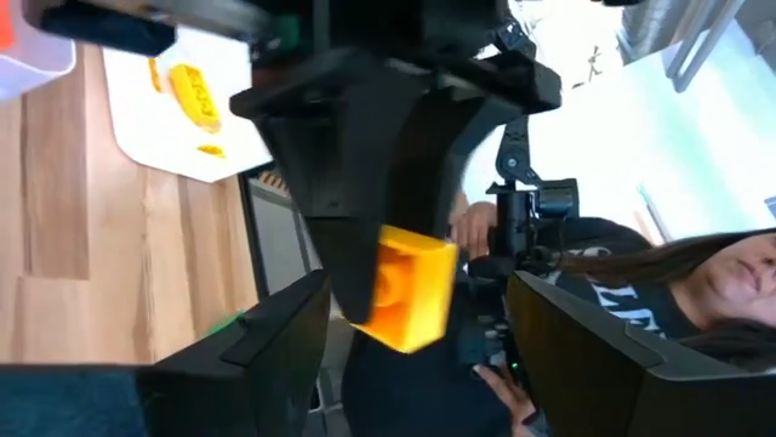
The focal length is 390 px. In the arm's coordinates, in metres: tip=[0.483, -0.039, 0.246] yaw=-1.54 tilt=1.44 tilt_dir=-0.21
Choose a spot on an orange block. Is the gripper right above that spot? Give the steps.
Orange block: pixel (416, 256)
Where the gripper would land: (404, 299)
Offset right in the picture ≈ -0.007 m (as if seen from straight overhead; perspective puts the point's pixel right of the landing spot)
Offset up in the picture ≈ 0.007 m
Picture right, in the arm's axes = (cos(yaw), sin(yaw)) = (cos(-1.54), sin(-1.54)) = (0.031, -1.000)
Picture up, in the arm's axes = (-sin(yaw), cos(yaw)) = (1.000, 0.031)
Move = offset right * picture right + offset up * picture up = -0.007 * (0.031, -1.000) + 0.007 * (1.000, 0.031) = (0.007, 0.007) m
Target = tip + move = (0.483, -0.039) + (0.007, 0.007) = (0.490, -0.032) m
Length of the move = sqrt(0.007^2 + 0.007^2) = 0.010 m
Lined up (within 0.02 m)? 0.010 < 0.02, so yes
